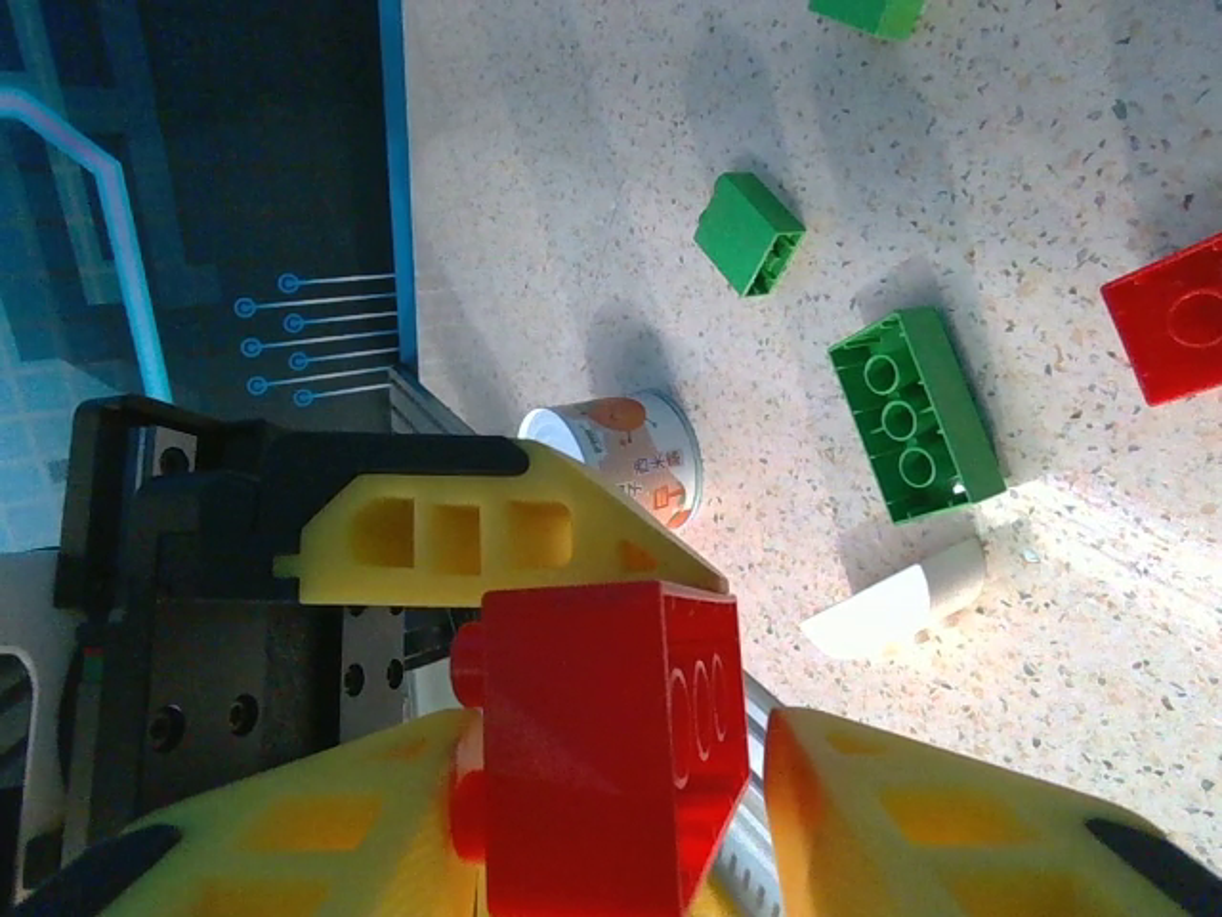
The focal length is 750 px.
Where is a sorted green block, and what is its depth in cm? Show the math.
Location: (927, 444)
Edges: (881, 322), (951, 508)
Size in the image = sqrt((951 - 881)^2 + (508 - 322)^2) = 199 px
Actual size: about 6.3 cm
Depth = focal length * actual size / size in the image = 750 * 6.3 / 199 = 23.7 cm
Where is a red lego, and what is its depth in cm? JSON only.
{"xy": [1165, 306], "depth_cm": 17.1}
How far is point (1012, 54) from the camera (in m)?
0.21
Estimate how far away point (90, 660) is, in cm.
12.0
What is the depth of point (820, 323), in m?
0.28
